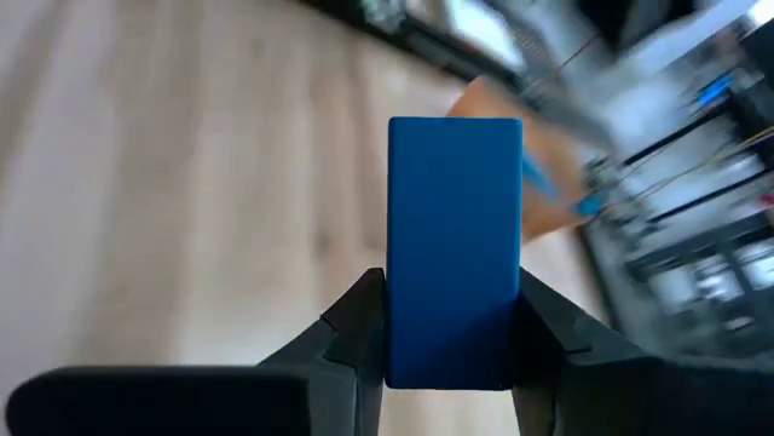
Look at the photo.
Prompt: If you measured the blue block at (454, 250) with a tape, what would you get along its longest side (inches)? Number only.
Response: 2.4

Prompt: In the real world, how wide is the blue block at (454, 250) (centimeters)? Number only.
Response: 2.9

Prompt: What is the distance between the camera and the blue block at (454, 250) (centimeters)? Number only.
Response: 8.8

